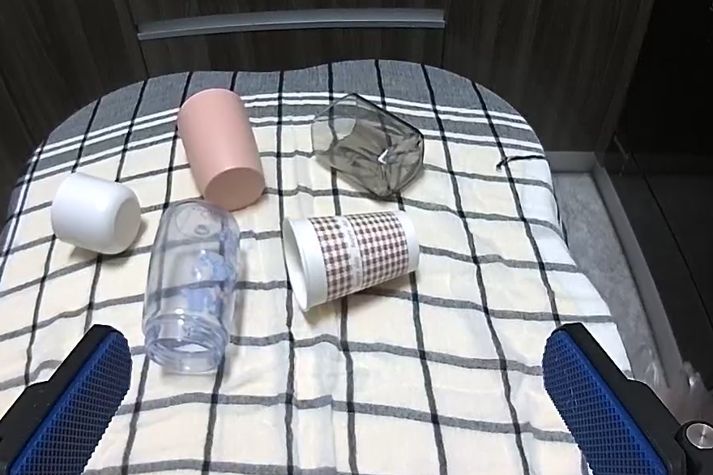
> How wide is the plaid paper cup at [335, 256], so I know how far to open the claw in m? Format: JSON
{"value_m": 0.056}
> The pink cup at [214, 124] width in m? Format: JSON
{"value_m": 0.063}
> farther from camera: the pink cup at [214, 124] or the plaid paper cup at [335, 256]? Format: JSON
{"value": "pink cup"}
